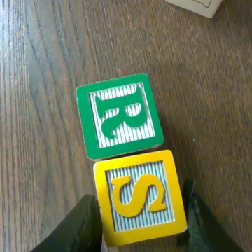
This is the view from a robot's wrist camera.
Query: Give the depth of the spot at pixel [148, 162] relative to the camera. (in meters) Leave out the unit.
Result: 0.085
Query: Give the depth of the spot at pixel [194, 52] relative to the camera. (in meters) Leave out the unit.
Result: 0.129
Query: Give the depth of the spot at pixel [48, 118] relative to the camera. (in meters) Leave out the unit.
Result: 0.121
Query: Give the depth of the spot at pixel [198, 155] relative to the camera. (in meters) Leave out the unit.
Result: 0.117
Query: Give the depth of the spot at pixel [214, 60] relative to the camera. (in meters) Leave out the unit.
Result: 0.128
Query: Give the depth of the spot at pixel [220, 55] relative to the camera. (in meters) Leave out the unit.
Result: 0.128
